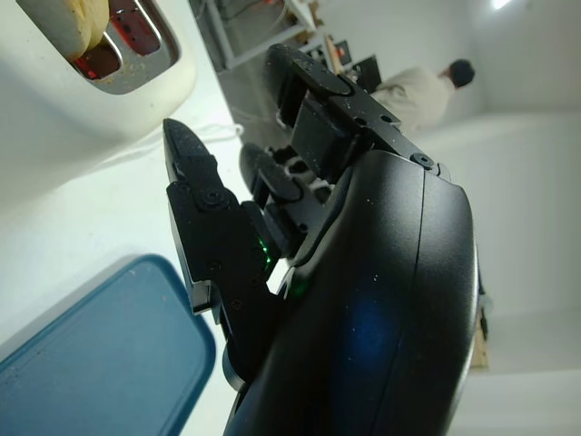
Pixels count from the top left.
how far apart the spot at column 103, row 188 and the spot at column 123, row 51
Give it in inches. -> 6.8 in
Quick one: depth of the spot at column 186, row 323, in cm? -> 31.9 cm
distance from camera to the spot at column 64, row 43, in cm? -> 10.9 cm
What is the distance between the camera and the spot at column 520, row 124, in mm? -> 3086 mm
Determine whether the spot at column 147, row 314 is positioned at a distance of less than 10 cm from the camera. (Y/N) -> N
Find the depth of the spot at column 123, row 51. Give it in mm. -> 138 mm
